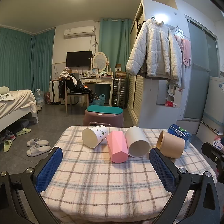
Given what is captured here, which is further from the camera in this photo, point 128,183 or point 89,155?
point 89,155

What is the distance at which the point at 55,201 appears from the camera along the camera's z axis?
0.143m

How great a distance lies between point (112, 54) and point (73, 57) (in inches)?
41.24

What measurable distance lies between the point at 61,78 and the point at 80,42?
1513 millimetres

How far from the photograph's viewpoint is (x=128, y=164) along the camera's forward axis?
287 millimetres

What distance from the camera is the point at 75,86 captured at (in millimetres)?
1781

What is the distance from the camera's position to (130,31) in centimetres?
219.8

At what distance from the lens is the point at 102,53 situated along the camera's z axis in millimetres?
2424

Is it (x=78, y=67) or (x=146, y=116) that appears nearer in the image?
(x=146, y=116)

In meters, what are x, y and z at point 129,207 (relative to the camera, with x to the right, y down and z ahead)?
(0.042, 0.200, 0.155)

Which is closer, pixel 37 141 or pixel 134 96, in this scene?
pixel 37 141

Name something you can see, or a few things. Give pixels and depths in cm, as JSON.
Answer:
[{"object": "white printed cup", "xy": [94, 138], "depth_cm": 33.6}, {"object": "pink faceted cup", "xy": [117, 149], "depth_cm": 28.2}, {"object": "plaid tablecloth", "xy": [92, 180], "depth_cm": 22.2}, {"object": "brown paper cup", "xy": [169, 144], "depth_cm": 28.5}, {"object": "plain white cup", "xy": [137, 143], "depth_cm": 30.3}, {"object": "purple stool", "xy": [103, 116], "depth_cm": 81.8}]

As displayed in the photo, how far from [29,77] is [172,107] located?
13.138 feet

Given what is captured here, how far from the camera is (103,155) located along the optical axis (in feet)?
1.056

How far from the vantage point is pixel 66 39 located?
2347mm

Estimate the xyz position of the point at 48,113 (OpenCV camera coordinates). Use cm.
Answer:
(-135.3, 1.2, 196.7)

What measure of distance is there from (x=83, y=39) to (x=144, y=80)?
7.510 ft

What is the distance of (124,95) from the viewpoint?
243.1cm
